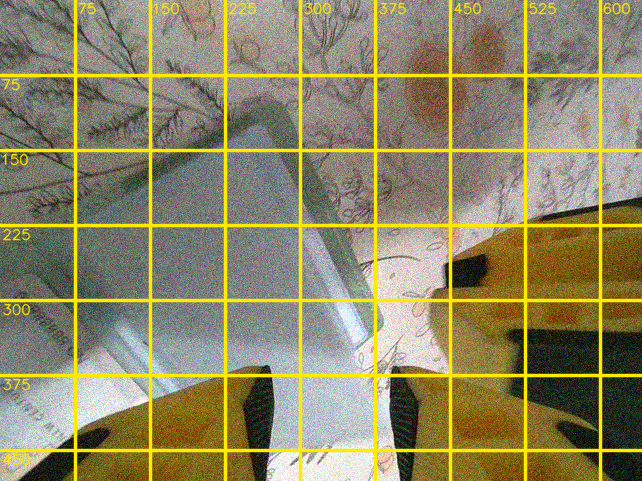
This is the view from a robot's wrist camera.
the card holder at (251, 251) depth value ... 13.3 cm.
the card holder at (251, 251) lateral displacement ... 2.7 cm left.
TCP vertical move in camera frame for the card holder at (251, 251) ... Up.
